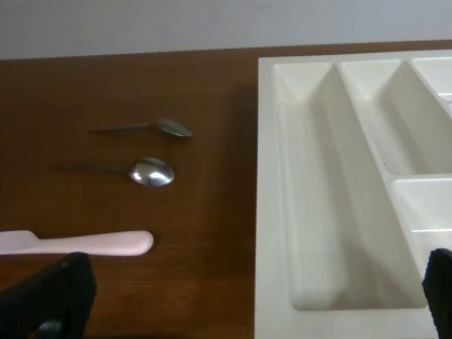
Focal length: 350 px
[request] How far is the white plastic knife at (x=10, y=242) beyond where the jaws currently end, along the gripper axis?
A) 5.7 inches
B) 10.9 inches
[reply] A
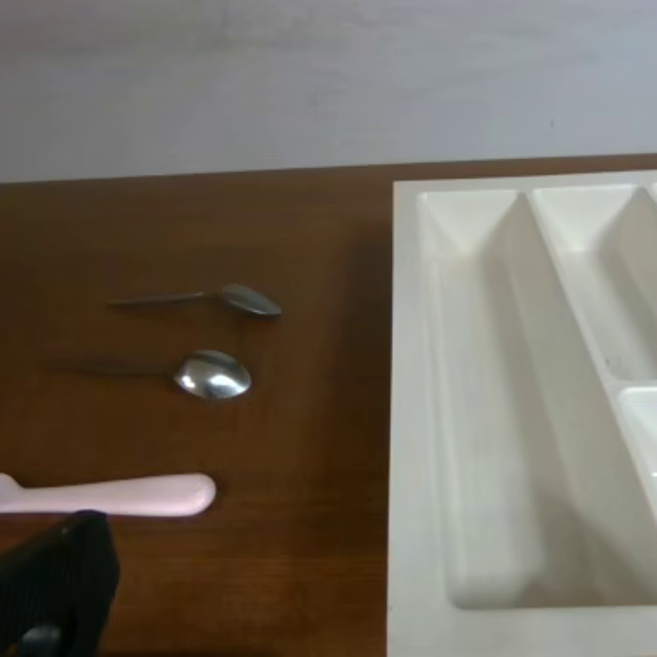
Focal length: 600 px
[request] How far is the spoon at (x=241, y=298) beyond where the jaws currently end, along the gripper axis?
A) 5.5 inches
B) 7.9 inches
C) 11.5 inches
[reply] C
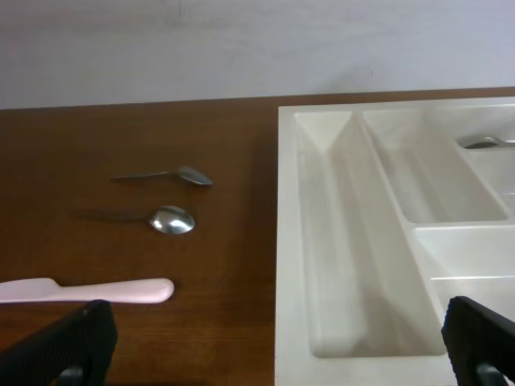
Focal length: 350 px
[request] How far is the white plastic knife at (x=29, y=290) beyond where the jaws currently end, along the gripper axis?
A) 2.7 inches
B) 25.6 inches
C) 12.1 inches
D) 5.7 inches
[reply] D
